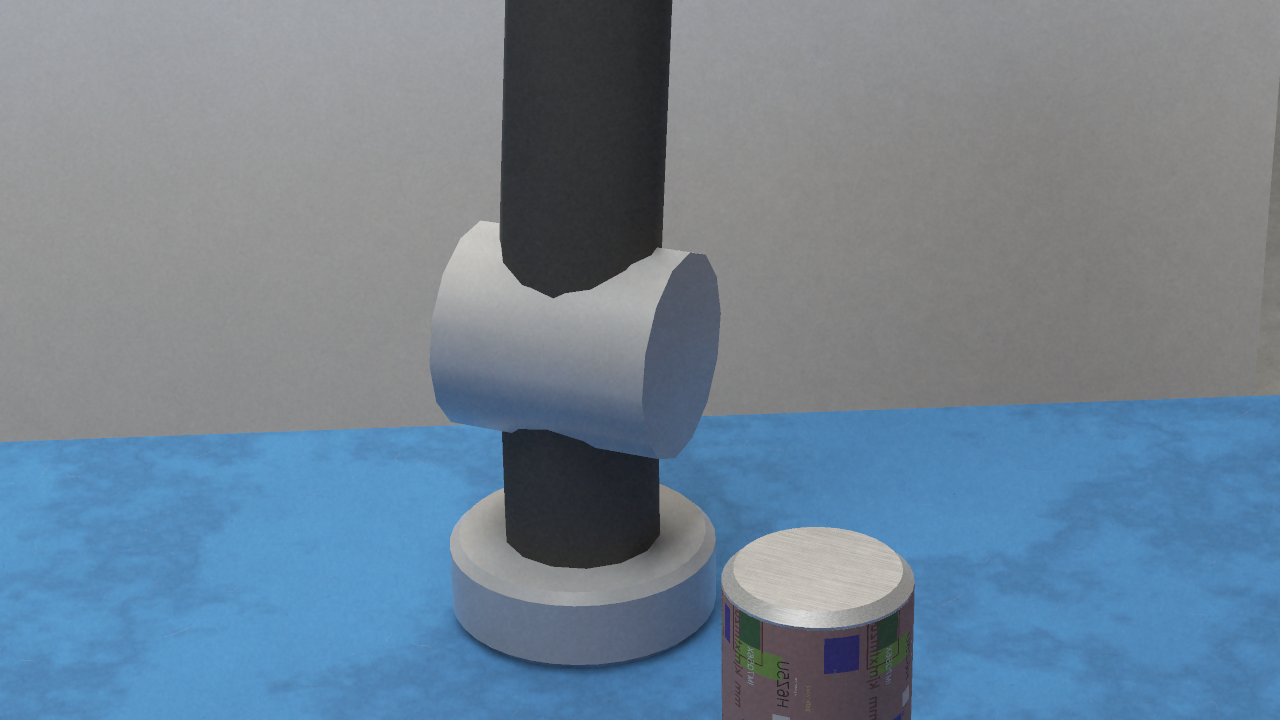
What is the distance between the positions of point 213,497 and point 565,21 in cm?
32.6

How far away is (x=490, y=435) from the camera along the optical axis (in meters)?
1.398

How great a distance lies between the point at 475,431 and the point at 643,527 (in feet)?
0.653

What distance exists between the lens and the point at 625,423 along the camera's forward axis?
1.167 m

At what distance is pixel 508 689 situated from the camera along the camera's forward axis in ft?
3.940

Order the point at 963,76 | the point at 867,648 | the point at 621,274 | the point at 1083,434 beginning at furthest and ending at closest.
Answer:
the point at 963,76 → the point at 1083,434 → the point at 621,274 → the point at 867,648

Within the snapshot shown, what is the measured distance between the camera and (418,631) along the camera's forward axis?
48.89 inches

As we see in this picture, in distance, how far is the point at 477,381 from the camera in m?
1.183

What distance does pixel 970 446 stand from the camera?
138.1 cm

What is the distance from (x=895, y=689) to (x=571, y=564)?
0.707 ft

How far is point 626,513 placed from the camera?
1212 mm

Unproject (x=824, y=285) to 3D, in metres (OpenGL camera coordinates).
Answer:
(0.103, 0.042, -1.700)

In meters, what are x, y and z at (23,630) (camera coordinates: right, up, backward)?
(-0.253, -0.111, -1.247)

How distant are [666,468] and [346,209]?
36.9cm

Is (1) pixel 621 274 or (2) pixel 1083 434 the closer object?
(1) pixel 621 274

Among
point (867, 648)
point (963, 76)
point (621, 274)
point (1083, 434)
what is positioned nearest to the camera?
point (867, 648)

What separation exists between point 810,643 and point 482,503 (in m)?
0.283

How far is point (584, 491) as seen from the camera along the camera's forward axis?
120.0cm

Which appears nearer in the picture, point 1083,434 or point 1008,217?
point 1083,434

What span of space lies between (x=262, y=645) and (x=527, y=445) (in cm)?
14.0

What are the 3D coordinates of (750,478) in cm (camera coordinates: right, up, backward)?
(4.9, -5.3, -135.7)

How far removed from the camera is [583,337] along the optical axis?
3.811 ft

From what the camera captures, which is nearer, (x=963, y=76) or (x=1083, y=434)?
(x=1083, y=434)
